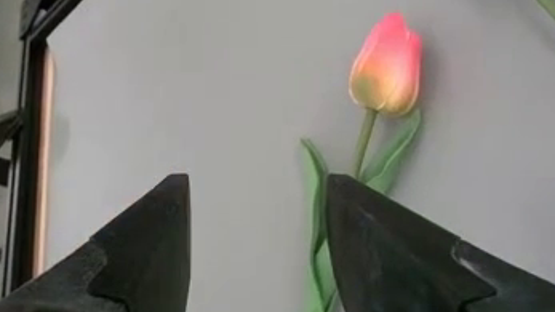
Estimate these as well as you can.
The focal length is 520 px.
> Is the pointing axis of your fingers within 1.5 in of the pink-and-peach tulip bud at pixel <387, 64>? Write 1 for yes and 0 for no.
0
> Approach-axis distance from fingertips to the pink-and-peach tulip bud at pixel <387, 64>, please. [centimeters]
12.8 cm
